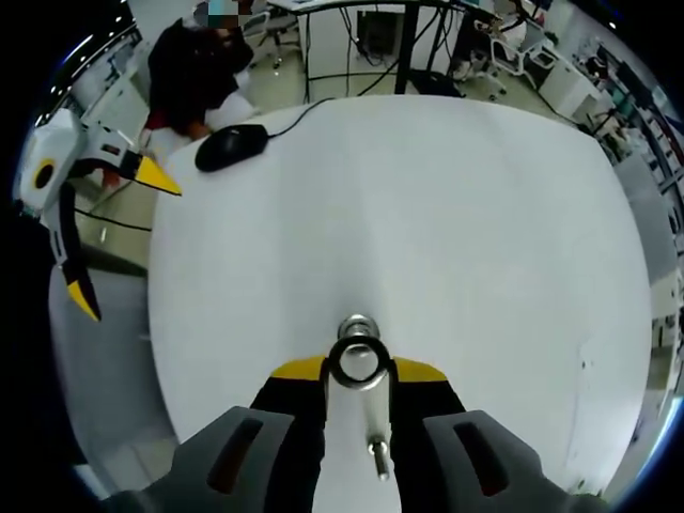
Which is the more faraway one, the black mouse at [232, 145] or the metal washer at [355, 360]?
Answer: The black mouse.
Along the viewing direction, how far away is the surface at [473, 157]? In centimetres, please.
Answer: 25 cm.
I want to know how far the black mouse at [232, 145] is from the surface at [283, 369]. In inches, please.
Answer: 10 in.
